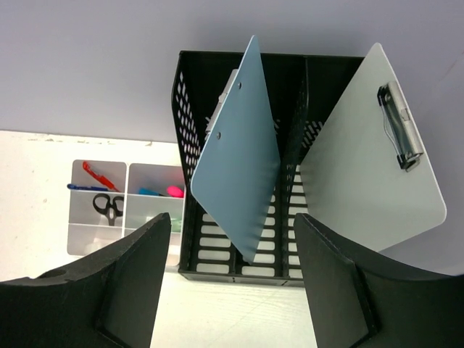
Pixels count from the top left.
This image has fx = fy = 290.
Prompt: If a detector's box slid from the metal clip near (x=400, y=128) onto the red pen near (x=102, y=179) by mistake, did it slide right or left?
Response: left

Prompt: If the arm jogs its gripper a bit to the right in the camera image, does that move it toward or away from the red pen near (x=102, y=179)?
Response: away from

